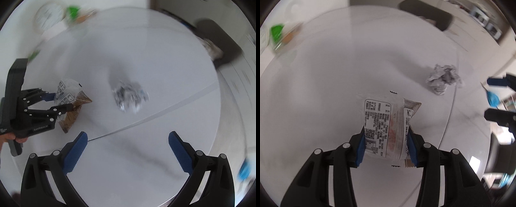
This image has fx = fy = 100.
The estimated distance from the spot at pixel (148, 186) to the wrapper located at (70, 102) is 24.0 centimetres.
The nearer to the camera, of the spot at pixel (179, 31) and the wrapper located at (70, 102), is the wrapper located at (70, 102).
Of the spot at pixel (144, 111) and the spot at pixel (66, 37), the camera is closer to the spot at pixel (144, 111).
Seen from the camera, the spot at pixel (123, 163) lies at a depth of 16.8 centimetres.
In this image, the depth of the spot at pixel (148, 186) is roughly 14.6 centimetres.
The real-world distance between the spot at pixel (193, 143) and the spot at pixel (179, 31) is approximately 42.3 centimetres.
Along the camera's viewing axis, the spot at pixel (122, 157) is 17.3 centimetres out.
